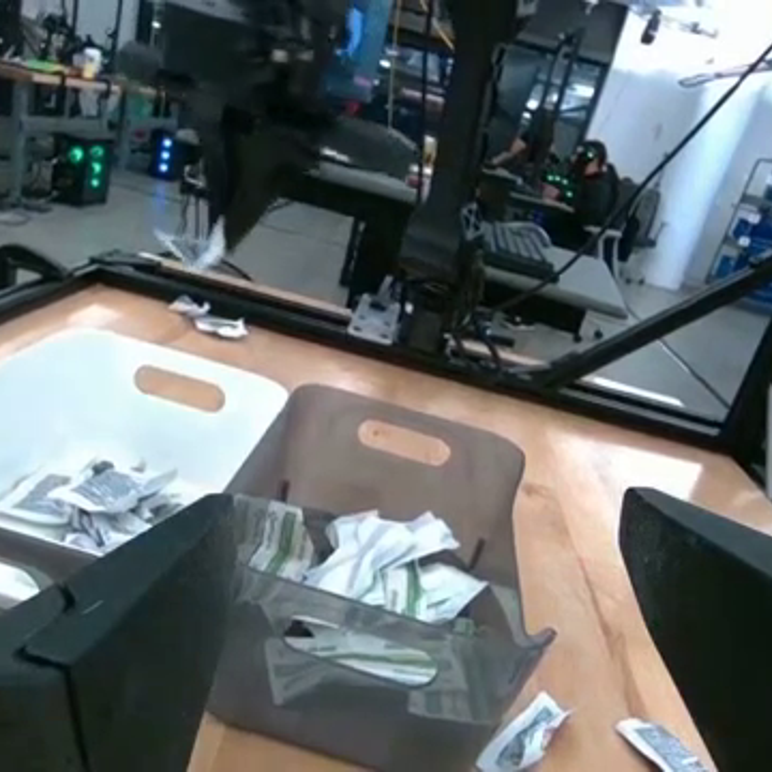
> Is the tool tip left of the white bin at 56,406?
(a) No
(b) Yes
(a) No
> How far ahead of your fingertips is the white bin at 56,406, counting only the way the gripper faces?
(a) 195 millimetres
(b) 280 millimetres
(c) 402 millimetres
(b) 280 millimetres
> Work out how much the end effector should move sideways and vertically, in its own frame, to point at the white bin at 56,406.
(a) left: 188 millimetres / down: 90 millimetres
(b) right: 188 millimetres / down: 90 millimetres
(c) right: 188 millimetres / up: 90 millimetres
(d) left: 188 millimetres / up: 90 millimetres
(a) left: 188 millimetres / down: 90 millimetres
